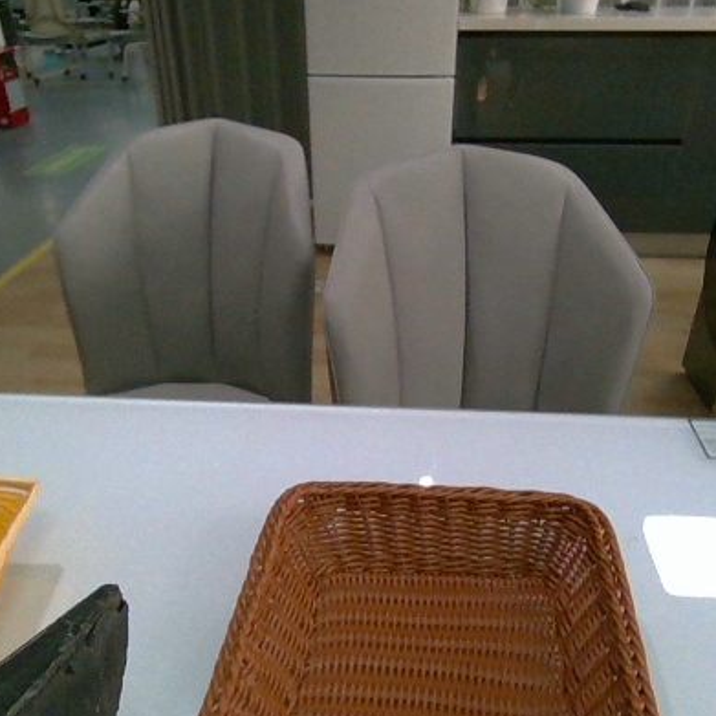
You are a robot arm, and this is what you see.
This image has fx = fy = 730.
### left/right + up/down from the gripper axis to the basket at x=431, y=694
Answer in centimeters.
right: 3 cm / down: 31 cm

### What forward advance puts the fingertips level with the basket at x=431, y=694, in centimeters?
25 cm

